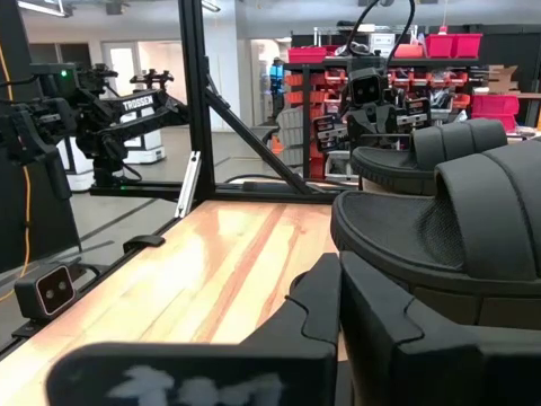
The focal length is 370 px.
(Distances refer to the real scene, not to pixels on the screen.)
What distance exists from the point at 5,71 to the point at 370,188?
2480 millimetres

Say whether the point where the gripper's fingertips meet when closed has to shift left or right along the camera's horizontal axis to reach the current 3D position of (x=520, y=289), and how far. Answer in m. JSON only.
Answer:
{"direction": "right", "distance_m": 0.078}

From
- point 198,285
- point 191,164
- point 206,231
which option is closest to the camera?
point 198,285

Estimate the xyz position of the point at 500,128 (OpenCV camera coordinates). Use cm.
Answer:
(19.5, -6.3, 29.1)

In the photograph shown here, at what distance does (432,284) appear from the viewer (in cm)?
15.2

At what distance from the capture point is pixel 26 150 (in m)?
0.671

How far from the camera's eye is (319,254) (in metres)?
0.548

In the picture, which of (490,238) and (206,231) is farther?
(206,231)

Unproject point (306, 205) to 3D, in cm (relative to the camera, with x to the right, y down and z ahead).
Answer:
(7.6, 0.6, 76.3)

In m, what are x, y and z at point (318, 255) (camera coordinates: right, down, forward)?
(0.073, 0.079, 0.543)

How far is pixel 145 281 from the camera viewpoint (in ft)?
1.616

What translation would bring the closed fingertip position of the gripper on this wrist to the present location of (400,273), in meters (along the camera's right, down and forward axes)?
(0.040, 0.013, 0.054)

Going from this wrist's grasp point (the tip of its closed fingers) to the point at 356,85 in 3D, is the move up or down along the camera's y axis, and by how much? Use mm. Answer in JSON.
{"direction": "up", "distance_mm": 203}

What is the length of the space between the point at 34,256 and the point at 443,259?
2.757m

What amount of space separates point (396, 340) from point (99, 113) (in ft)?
2.878

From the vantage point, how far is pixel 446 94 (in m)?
2.116

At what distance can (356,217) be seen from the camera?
0.211 metres

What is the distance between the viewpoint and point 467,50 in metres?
2.036

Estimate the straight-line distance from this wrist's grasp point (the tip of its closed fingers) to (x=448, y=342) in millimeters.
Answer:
54

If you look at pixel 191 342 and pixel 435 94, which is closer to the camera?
pixel 191 342

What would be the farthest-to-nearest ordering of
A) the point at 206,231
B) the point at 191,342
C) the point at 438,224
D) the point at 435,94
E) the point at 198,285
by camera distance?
the point at 435,94
the point at 206,231
the point at 198,285
the point at 191,342
the point at 438,224

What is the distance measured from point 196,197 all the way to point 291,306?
0.752 m

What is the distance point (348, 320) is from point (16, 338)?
16.85 inches

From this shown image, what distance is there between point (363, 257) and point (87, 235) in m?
3.108

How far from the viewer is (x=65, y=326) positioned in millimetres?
409

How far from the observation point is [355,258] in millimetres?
97

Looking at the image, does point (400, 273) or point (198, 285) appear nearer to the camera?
point (400, 273)
